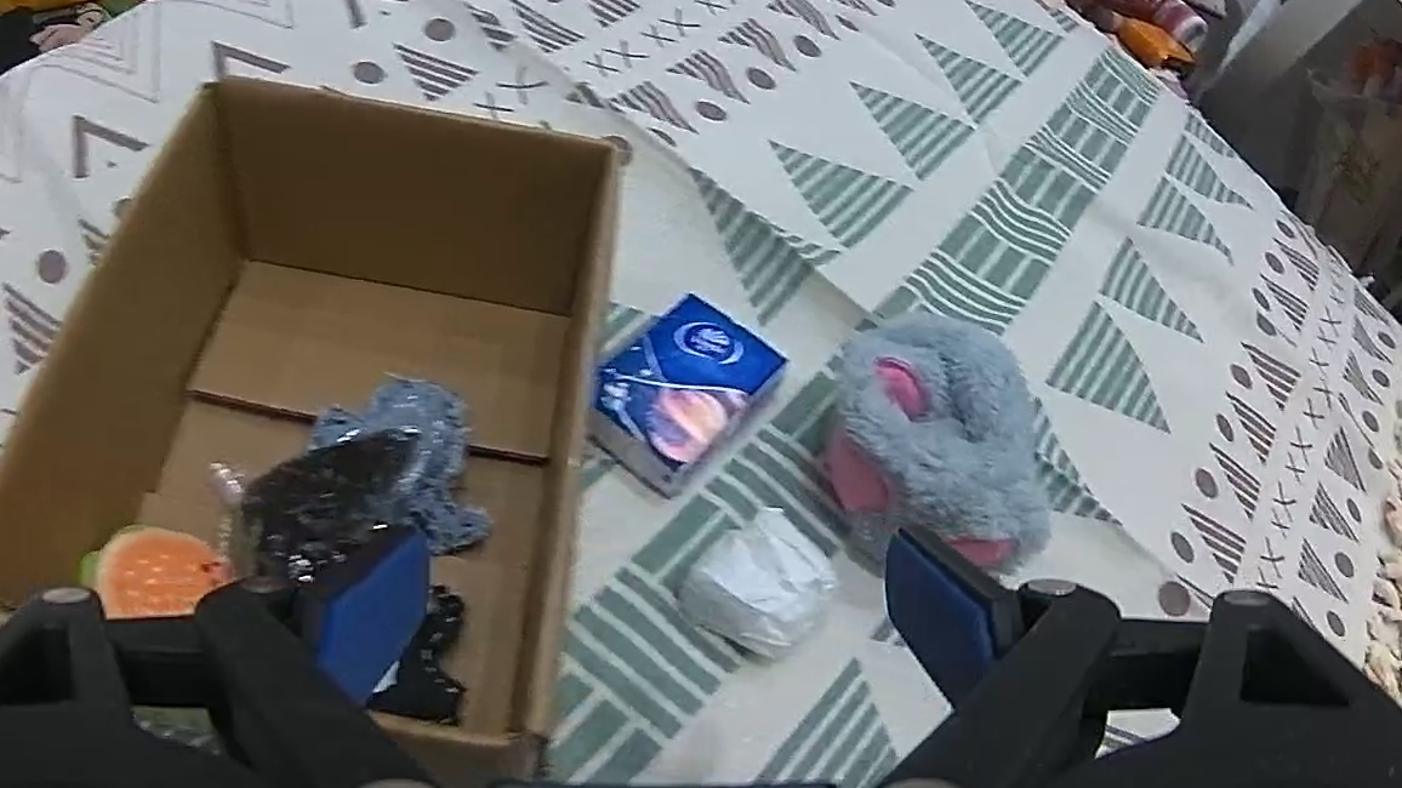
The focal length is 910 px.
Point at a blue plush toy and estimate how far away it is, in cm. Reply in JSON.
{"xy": [928, 444], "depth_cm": 29.5}
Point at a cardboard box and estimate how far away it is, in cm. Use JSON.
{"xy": [308, 246], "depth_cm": 34.4}
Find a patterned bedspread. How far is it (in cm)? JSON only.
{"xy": [854, 120], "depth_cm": 48.6}
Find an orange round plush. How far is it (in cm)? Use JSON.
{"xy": [147, 569], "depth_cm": 23.7}
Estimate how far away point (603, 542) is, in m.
0.314
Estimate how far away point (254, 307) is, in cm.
33.7
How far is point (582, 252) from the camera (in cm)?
32.9
